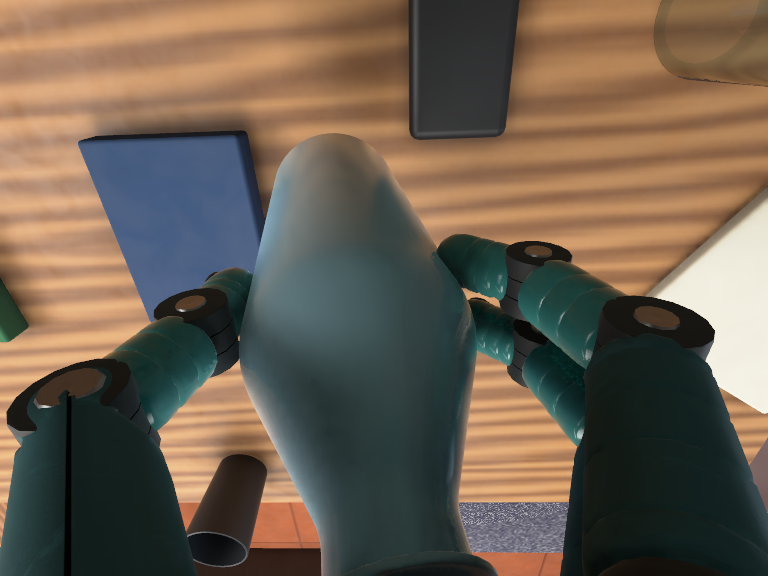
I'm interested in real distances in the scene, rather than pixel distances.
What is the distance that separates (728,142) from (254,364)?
347mm

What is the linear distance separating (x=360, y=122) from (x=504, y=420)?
1.072 ft

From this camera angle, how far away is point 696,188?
0.961 ft

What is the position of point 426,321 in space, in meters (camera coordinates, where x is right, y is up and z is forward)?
(0.010, -0.008, 0.089)

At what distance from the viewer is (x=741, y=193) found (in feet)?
0.96

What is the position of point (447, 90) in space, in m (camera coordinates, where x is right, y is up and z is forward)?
(0.040, 0.125, 0.251)

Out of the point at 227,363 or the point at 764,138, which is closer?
the point at 227,363

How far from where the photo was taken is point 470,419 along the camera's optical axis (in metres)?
0.42

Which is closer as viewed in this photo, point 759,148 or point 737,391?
point 759,148

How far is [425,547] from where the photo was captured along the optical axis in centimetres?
6.0

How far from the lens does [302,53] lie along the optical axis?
0.26 metres

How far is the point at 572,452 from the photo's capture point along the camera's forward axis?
0.44 meters

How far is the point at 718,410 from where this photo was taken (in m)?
0.06

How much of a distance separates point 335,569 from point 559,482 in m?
0.50

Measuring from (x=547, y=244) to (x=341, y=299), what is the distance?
5.7 cm

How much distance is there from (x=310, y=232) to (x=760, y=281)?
0.38 m

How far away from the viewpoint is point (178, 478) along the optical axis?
0.48 meters

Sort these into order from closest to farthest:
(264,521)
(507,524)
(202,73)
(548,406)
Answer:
(548,406) → (202,73) → (507,524) → (264,521)

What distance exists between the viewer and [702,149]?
279 millimetres

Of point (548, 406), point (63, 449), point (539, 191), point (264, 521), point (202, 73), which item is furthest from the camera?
point (264, 521)

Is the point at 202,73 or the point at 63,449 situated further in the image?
the point at 202,73

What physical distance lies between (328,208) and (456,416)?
7.1 centimetres

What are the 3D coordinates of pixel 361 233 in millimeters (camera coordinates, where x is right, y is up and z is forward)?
(-6, 14, 104)
